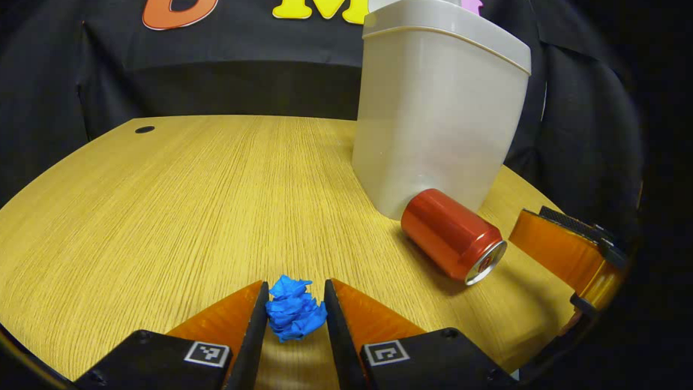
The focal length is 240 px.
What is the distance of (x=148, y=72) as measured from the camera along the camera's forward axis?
410mm

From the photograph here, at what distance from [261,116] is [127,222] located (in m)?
0.47

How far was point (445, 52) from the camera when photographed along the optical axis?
16.7 centimetres

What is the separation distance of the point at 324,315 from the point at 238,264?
0.304 ft

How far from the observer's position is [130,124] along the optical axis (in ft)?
1.37

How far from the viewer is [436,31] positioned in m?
0.15

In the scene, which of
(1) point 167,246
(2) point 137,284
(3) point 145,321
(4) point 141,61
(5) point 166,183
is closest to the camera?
(3) point 145,321

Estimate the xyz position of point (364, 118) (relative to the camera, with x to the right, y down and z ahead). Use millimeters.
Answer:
(28, -115, 305)

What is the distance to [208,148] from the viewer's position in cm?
34.8

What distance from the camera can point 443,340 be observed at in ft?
0.24

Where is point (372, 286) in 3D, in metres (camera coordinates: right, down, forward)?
(0.024, 0.084, 0.185)

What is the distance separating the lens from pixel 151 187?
0.23 meters

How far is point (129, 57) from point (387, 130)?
2.467ft

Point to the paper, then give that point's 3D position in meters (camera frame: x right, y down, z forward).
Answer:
[294,309], at (-0.026, 0.072, 0.117)

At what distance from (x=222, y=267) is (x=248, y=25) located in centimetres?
64.5

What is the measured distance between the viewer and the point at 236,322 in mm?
90

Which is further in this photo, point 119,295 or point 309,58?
point 309,58

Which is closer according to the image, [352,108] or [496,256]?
[496,256]
